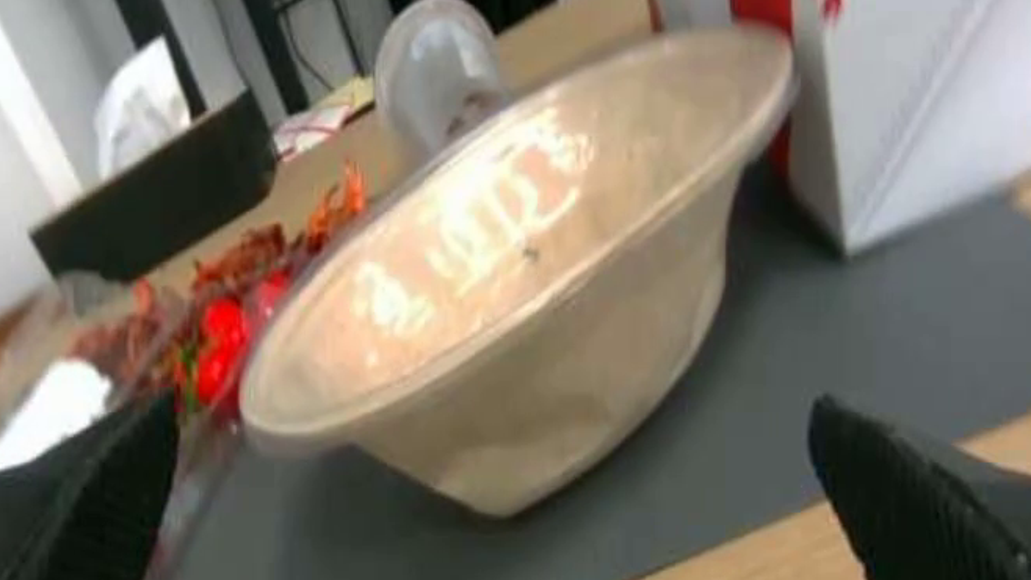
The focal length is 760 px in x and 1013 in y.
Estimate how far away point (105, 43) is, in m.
0.973
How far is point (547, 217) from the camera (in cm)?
32.3
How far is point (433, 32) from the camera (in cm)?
49.2
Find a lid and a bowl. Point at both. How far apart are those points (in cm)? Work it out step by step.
Lid: at (495, 231), depth ≈ 32.5 cm
Bowl: at (520, 348), depth ≈ 21.2 cm
Offset in the image plane ≈ 4.1 cm
Depth offset = 32.5 - 21.2 = 11.3 cm
Straight-line distance = sqrt(offset in the image plane^2 + depth offset^2) = sqrt(4.1^2 + 11.3^2) = 12.0 cm
